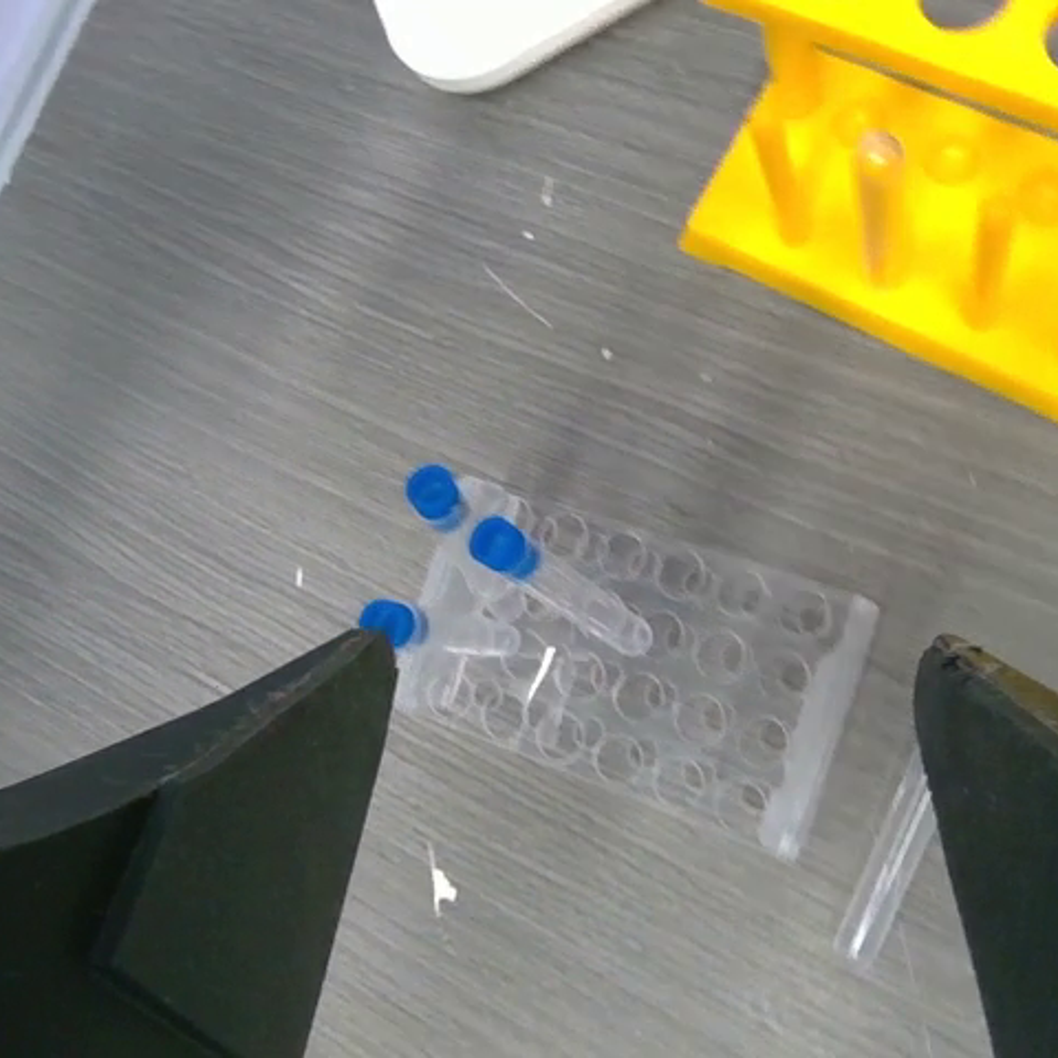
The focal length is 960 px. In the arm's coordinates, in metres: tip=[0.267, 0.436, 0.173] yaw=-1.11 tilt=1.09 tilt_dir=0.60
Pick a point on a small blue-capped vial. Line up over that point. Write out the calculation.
Small blue-capped vial: pixel (433, 494)
Where the gripper would land: (779, 691)
Offset right in the image ≈ -0.078 m
Offset up in the image ≈ 0.048 m
Image right, in the arm's axes = (cos(yaw), sin(yaw)) = (cos(-1.11), sin(-1.11)) = (0.445, -0.896)
Image up, in the arm's axes = (-sin(yaw), cos(yaw)) = (0.896, 0.445)
Move = offset right × image right + offset up × image up = -0.078 × (0.445, -0.896) + 0.048 × (0.896, 0.445) = (0.008, 0.091) m
Target = tip + move = (0.267, 0.436) + (0.008, 0.091) = (0.275, 0.527) m
Distance to move = √(0.008² + 0.091²) = 0.091 m
Lined up already (within 0.02 m)? 0.091 ≥ 0.02, so no
